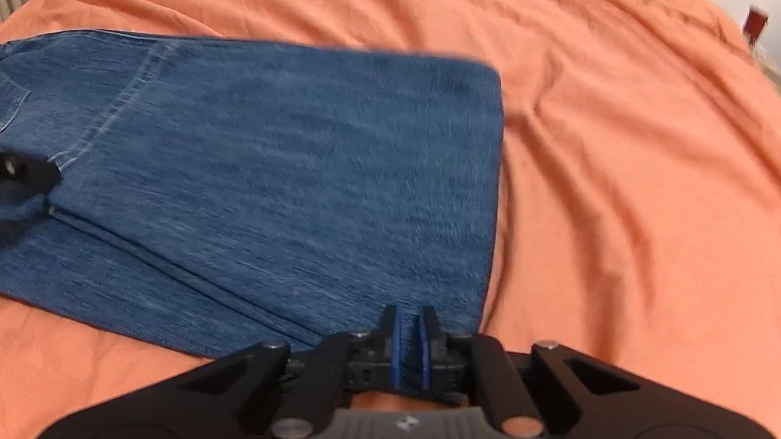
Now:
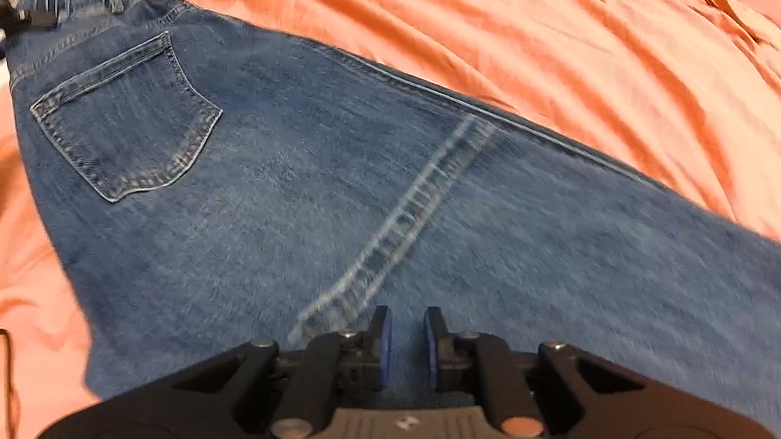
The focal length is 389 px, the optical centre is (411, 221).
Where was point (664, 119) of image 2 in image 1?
[357, 10]
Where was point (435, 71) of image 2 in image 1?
[169, 29]
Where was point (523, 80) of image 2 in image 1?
[231, 16]
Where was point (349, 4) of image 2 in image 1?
[126, 3]
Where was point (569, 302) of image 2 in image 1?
[206, 129]
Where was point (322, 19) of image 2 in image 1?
[105, 18]
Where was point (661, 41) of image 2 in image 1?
out of view
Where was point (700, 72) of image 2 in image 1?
out of view
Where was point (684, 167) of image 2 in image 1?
[362, 35]
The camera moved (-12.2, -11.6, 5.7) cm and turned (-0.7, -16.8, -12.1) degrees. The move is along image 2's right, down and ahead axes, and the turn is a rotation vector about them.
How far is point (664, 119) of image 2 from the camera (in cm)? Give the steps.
Match in image 1: (357, 10)
Lens distortion: too large to triangulate
Estimated depth ≈ 26.6 cm
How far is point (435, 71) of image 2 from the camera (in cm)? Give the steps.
Match in image 1: (169, 29)
Lens distortion: too large to triangulate
Estimated depth ≈ 29.6 cm
